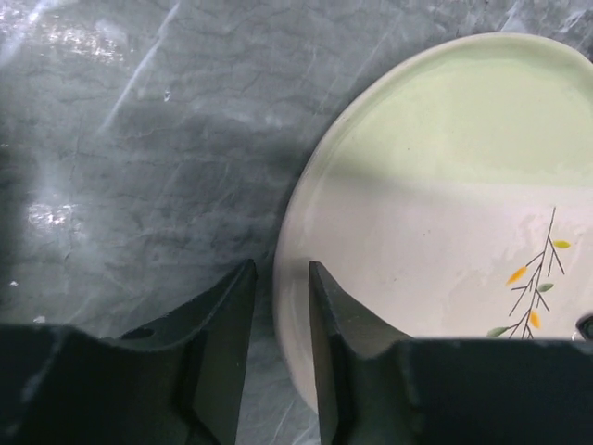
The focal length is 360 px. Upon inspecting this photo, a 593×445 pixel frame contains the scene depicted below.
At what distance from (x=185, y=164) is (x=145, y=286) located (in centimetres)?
4.9

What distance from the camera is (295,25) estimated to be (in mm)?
134

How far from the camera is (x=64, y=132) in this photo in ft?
0.37

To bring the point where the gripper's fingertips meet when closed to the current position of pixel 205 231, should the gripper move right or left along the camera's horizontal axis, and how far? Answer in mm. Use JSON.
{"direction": "left", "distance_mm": 29}

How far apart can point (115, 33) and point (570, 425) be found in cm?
13.7

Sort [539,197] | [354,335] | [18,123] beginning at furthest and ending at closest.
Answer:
[539,197], [18,123], [354,335]

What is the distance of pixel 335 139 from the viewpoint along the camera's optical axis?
151mm

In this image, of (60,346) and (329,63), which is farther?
(329,63)

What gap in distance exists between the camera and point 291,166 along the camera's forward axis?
14.9cm

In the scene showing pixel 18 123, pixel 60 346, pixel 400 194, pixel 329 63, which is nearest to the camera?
pixel 60 346

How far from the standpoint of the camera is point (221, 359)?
0.09 meters

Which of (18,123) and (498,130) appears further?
(498,130)

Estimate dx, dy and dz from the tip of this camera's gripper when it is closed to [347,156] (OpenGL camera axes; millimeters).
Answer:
(28, 47, -5)

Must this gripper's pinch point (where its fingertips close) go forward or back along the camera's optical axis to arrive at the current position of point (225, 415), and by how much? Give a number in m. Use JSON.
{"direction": "back", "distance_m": 0.059}

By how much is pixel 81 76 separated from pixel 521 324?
0.802 ft

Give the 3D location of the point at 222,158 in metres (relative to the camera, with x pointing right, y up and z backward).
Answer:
(-0.027, 0.025, -0.136)

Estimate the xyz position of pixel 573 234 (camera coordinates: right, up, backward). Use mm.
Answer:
(158, -5, -204)

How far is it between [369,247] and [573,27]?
0.551 ft

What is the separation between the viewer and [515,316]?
0.676 ft

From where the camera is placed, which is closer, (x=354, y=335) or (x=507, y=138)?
(x=354, y=335)

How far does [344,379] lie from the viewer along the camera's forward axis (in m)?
0.05

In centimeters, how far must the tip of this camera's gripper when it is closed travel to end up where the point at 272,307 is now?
2.3

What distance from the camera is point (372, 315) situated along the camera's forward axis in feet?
0.29

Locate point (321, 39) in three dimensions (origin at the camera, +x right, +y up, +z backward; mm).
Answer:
(10, 72, -140)

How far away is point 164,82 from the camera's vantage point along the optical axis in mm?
122

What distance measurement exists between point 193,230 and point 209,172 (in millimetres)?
23

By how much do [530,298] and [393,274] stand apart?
0.10 meters
